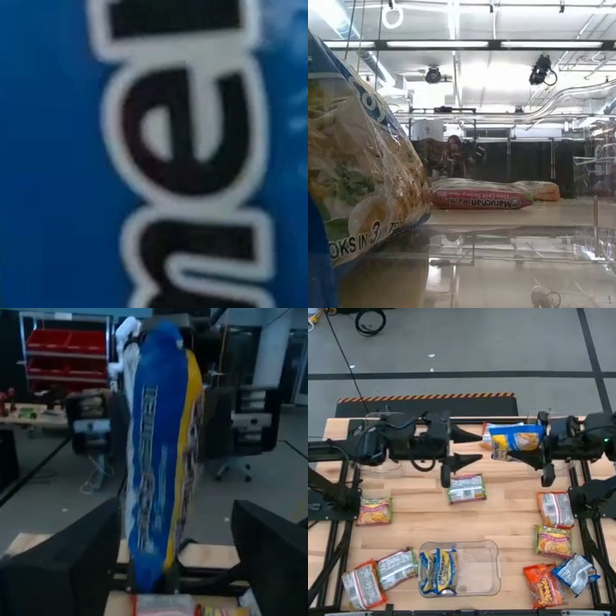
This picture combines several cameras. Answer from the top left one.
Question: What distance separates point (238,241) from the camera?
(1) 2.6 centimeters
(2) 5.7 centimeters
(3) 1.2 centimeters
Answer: 2

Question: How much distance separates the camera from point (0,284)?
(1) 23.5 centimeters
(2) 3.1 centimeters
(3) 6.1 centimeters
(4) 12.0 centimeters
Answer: 3

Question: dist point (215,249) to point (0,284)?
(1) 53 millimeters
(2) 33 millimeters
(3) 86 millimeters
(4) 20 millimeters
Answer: 4

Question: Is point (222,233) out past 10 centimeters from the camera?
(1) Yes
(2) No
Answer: 2

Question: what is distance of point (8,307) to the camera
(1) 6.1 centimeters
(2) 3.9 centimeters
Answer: 1

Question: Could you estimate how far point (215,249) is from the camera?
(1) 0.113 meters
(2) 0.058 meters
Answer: 2

